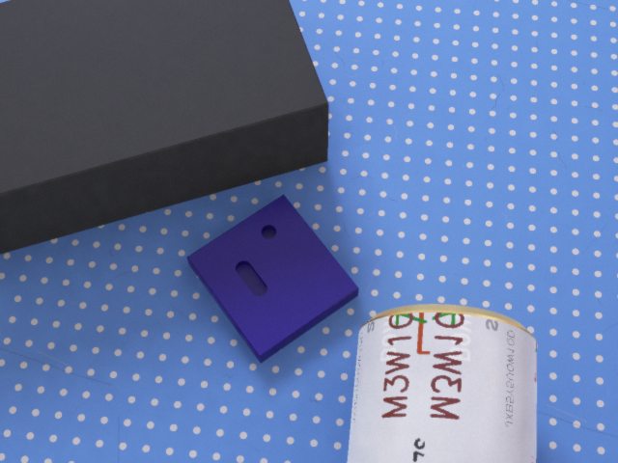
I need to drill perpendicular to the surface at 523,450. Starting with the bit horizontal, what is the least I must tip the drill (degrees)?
40 deg
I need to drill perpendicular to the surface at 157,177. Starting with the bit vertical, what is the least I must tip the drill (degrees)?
90 deg
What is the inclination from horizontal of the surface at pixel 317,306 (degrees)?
0 deg
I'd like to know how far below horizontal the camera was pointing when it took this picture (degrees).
66 deg
